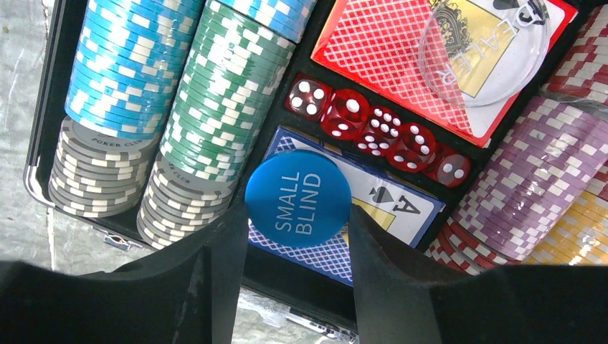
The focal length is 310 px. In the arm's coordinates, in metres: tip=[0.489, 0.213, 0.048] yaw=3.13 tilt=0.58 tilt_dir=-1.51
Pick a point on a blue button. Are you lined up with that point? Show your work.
Blue button: pixel (298, 197)
Going straight down, the gripper lands at: (297, 209)
Error right in the picture ≈ 0.001 m
Error up in the picture ≈ 0.007 m
Picture right, in the arm's axes = (cos(yaw), sin(yaw)) = (cos(3.13), sin(3.13)) = (-1.000, 0.012)
Picture up, in the arm's axes = (-sin(yaw), cos(yaw)) = (-0.012, -1.000)
Move = error right · picture right + error up · picture up = 0.001 · (-1.000, 0.012) + 0.007 · (-0.012, -1.000) = (-0.001, -0.007) m
New position = tip + move = (0.489, 0.213) + (-0.001, -0.007) = (0.488, 0.206) m
Distance to move = √((-0.001)² + (-0.007)²) = 0.007 m
Lined up (within 0.02 m)? 0.007 < 0.02, so yes
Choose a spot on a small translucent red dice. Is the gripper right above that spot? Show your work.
Small translucent red dice: pixel (345, 117)
Going straight down, the gripper lands at: (297, 209)
Error right in the picture ≈ 0.022 m
Error up in the picture ≈ 0.043 m
Picture right, in the arm's axes = (cos(yaw), sin(yaw)) = (cos(3.13), sin(3.13)) = (-1.000, 0.012)
Picture up, in the arm's axes = (-sin(yaw), cos(yaw)) = (-0.012, -1.000)
Move = error right · picture right + error up · picture up = 0.022 · (-1.000, 0.012) + 0.043 · (-0.012, -1.000) = (-0.023, -0.043) m
New position = tip + move = (0.489, 0.213) + (-0.023, -0.043) = (0.466, 0.170) m
Distance to move = √((-0.023)² + (-0.043)²) = 0.049 m
Lined up (within 0.02 m)? 0.049 ≥ 0.02, so no
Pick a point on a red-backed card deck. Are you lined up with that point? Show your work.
Red-backed card deck: pixel (366, 48)
Going straight down, the gripper lands at: (297, 209)
Error right in the picture ≈ 0.030 m
Error up in the picture ≈ 0.073 m
Picture right, in the arm's axes = (cos(yaw), sin(yaw)) = (cos(3.13), sin(3.13)) = (-1.000, 0.012)
Picture up, in the arm's axes = (-sin(yaw), cos(yaw)) = (-0.012, -1.000)
Move = error right · picture right + error up · picture up = 0.030 · (-1.000, 0.012) + 0.073 · (-0.012, -1.000) = (-0.031, -0.073) m
New position = tip + move = (0.489, 0.213) + (-0.031, -0.073) = (0.458, 0.140) m
Distance to move = √((-0.031)² + (-0.073)²) = 0.079 m
Lined up (within 0.02 m)? 0.079 ≥ 0.02, so no
